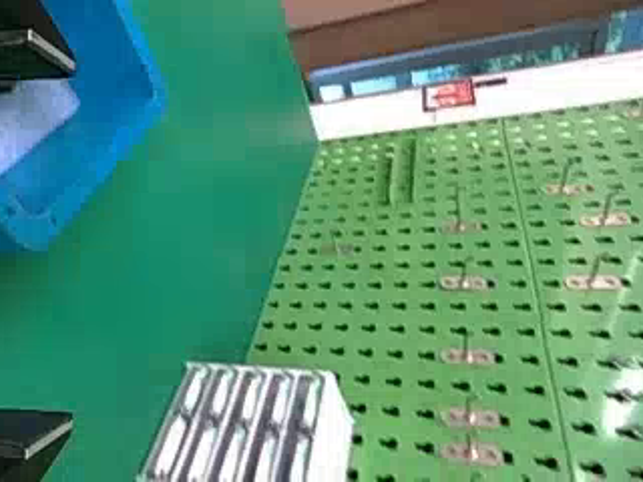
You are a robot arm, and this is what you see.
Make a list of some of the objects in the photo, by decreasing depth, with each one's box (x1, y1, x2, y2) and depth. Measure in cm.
- metal pegboard hook: [322, 229, 356, 257], 94.6 cm
- metal pegboard hook: [444, 183, 482, 233], 88.6 cm
- metal pegboard hook: [581, 189, 631, 227], 79.0 cm
- metal pegboard hook: [565, 253, 623, 291], 70.8 cm
- metal pegboard hook: [442, 327, 496, 366], 68.5 cm
- metal pegboard hook: [440, 430, 504, 466], 57.9 cm

